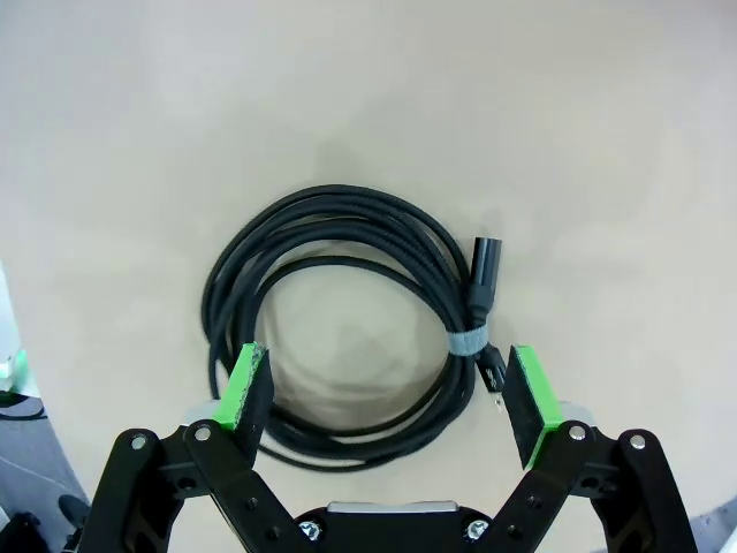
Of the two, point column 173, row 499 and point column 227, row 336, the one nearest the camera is point column 173, row 499.
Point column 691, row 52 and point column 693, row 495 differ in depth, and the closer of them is point column 691, row 52.
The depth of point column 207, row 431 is 9.5 centimeters.
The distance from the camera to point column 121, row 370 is 21.5 centimeters.
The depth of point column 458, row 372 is 18.4 centimeters.
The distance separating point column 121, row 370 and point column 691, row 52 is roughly 37.6 centimeters.
